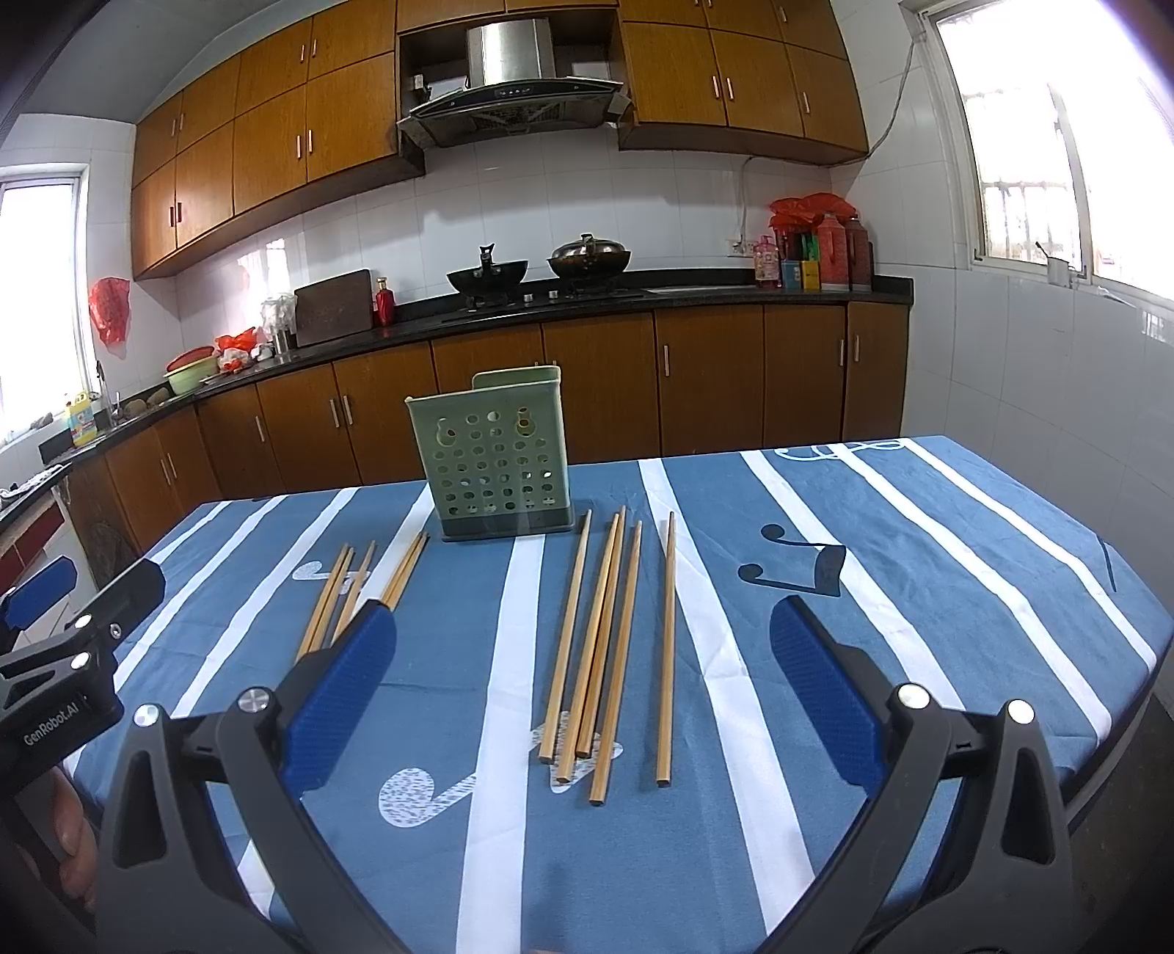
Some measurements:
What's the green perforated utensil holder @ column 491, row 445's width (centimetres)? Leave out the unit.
13
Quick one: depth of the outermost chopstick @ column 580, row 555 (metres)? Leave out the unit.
0.37
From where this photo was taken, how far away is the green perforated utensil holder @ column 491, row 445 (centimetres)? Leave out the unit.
37
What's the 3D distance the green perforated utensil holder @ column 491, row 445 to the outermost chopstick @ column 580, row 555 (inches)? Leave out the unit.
5
